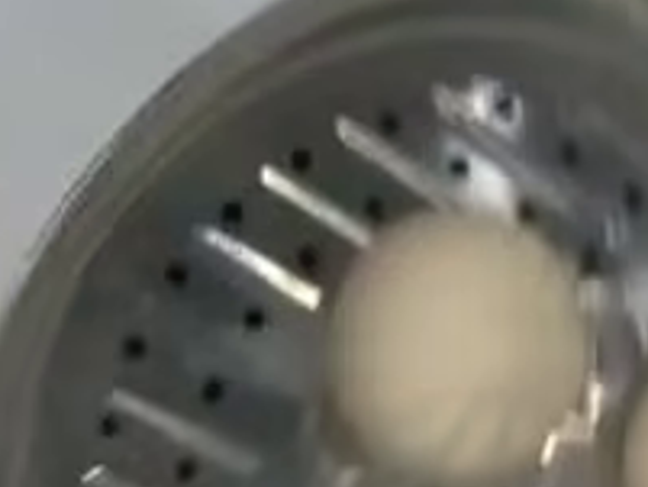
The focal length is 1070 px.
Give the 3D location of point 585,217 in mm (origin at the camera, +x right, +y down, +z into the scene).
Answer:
(80, -8, 321)

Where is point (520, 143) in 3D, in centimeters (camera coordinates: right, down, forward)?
(5.9, -2.9, 31.8)

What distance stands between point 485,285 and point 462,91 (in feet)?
0.204

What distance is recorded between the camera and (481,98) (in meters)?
0.316

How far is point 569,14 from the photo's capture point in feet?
0.959

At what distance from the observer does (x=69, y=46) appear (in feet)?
1.466

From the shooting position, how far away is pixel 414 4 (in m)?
0.279

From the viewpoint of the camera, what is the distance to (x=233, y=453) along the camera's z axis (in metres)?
0.302

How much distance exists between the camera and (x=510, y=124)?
0.318m

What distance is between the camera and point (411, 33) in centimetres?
30.2

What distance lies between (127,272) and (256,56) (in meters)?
0.068

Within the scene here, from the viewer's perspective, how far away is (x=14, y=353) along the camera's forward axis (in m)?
0.268

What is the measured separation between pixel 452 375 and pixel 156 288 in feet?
0.281

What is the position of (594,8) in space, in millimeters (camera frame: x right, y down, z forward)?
(73, -63, 289)

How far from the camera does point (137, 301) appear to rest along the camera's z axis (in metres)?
0.298

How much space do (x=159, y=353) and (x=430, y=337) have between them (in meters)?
0.076

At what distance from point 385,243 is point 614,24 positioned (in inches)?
3.44

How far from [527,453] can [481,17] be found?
0.394 feet
